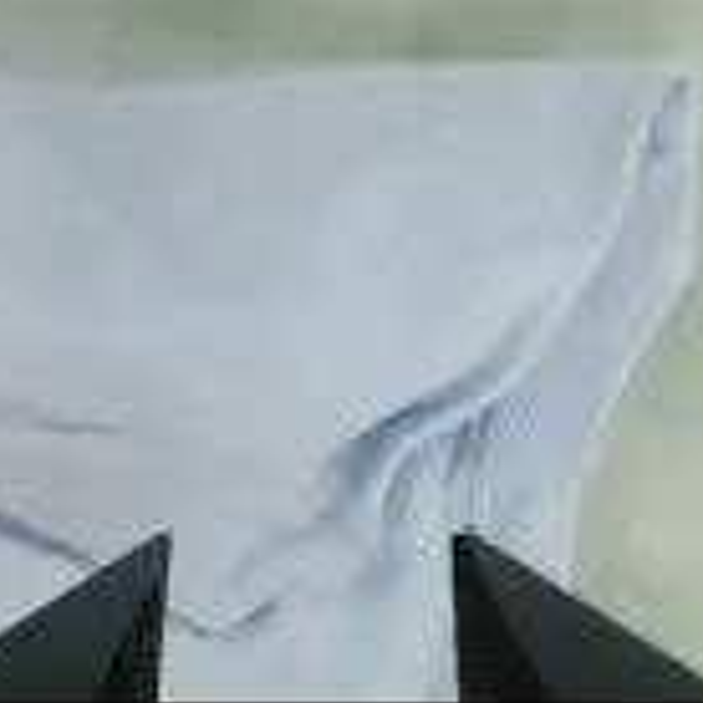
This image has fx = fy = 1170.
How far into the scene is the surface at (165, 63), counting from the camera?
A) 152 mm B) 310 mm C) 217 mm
B) 310 mm
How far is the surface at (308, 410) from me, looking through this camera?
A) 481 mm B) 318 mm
B) 318 mm
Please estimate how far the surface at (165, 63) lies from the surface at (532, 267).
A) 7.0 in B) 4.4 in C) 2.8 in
B) 4.4 in
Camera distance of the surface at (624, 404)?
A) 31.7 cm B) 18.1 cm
A) 31.7 cm
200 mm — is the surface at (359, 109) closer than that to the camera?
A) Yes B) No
B) No
